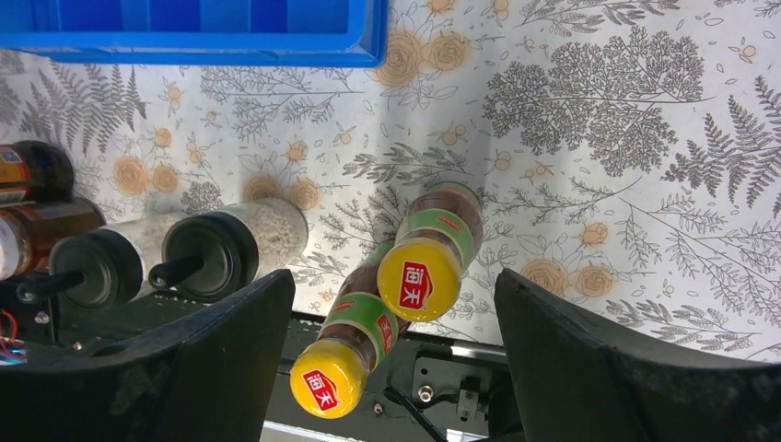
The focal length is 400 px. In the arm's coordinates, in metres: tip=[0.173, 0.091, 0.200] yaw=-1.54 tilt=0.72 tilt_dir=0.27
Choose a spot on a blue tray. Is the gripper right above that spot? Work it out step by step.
Blue tray: pixel (82, 41)
Spot straight below the gripper: (396, 268)
Error right in the image ≈ -0.251 m
Error up in the image ≈ 0.127 m
Image right, in the arm's axes = (cos(yaw), sin(yaw)) = (cos(-1.54), sin(-1.54)) = (0.031, -1.000)
Image up, in the arm's axes = (-sin(yaw), cos(yaw)) = (1.000, 0.031)
Move = error right × image right + error up × image up = -0.251 × (0.031, -1.000) + 0.127 × (1.000, 0.031) = (0.119, 0.255) m
Target = tip + move = (0.173, 0.091) + (0.119, 0.255) = (0.292, 0.346) m
Length of the move = √(0.119² + 0.255²) = 0.281 m
Lined up (within 0.02 m)? 0.281 ≥ 0.02, so no
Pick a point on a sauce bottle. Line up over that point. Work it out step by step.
Sauce bottle: pixel (362, 331)
Spot straight below the gripper: (396, 268)
Error right in the image ≈ -0.024 m
Error up in the image ≈ -0.042 m
Image right, in the arm's axes = (cos(yaw), sin(yaw)) = (cos(-1.54), sin(-1.54)) = (0.031, -1.000)
Image up, in the arm's axes = (-sin(yaw), cos(yaw)) = (1.000, 0.031)
Move = error right × image right + error up × image up = -0.024 × (0.031, -1.000) + (-0.042) × (1.000, 0.031) = (-0.043, 0.023) m
Target = tip + move = (0.173, 0.091) + (-0.043, 0.023) = (0.130, 0.114) m
Length of the move = √((-0.043)² + 0.023²) = 0.049 m
Lined up before moving (within 0.02 m)? 0.049 ≥ 0.02, so no
